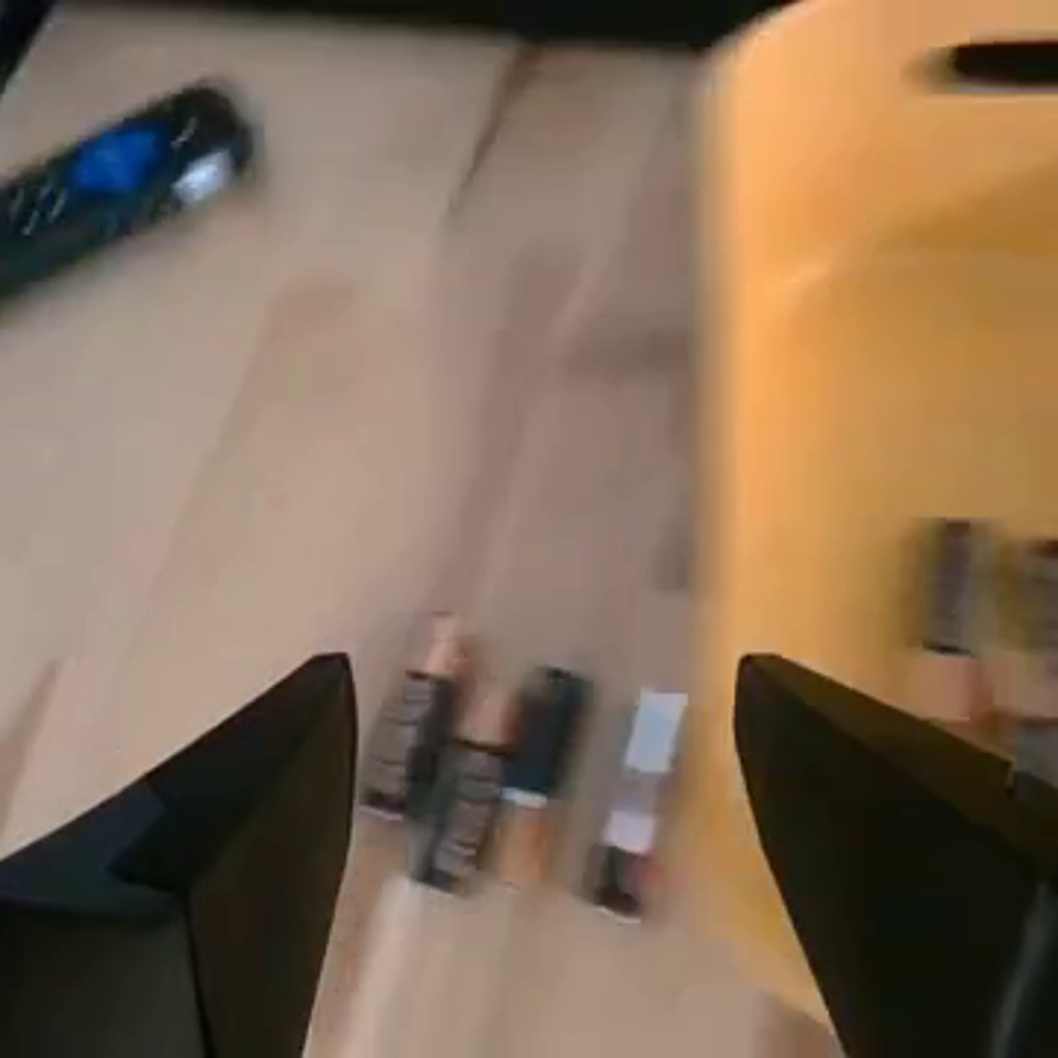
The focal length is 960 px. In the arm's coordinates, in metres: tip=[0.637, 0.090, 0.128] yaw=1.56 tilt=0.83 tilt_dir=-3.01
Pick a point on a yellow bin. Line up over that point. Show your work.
Yellow bin: pixel (980, 442)
Spot straight below the gripper: (603, 845)
Error right in the picture ≈ 0.098 m
Error up in the picture ≈ 0.092 m
Picture right, in the arm's axes = (cos(yaw), sin(yaw)) = (cos(1.56), sin(1.56)) = (0.011, 1.000)
Picture up, in the arm's axes = (-sin(yaw), cos(yaw)) = (-1.000, 0.011)
Move = error right · picture right + error up · picture up = 0.098 · (0.011, 1.000) + 0.092 · (-1.000, 0.011) = (-0.091, 0.099) m
Goal = tip + move = (0.637, 0.090) + (-0.091, 0.099) = (0.546, 0.189) m
Distance to move = √((-0.091)² + 0.099²) = 0.134 m
Lined up already (within 0.02 m)? 0.134 ≥ 0.02, so no
